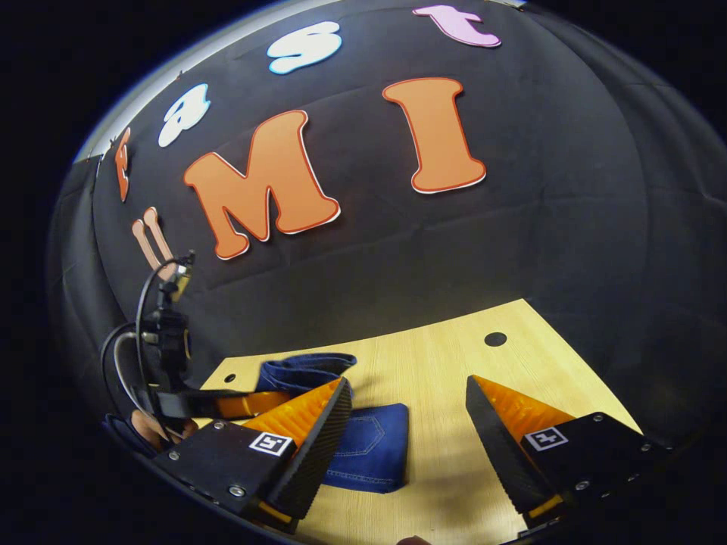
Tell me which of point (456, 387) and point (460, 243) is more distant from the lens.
point (460, 243)
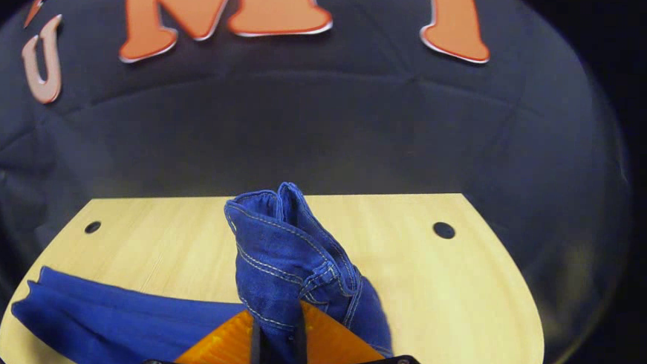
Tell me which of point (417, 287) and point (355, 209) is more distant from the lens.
point (355, 209)
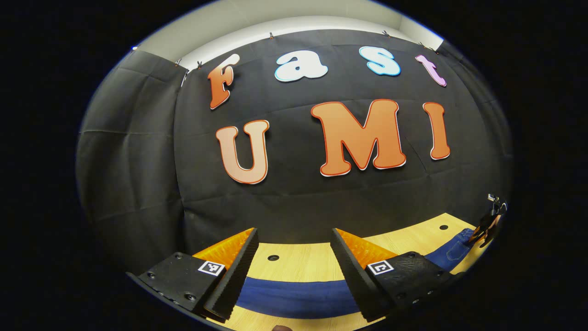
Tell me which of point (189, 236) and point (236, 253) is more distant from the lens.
point (189, 236)
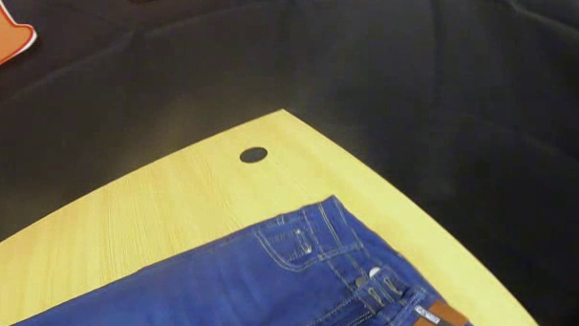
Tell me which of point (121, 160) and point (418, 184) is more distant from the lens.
point (418, 184)
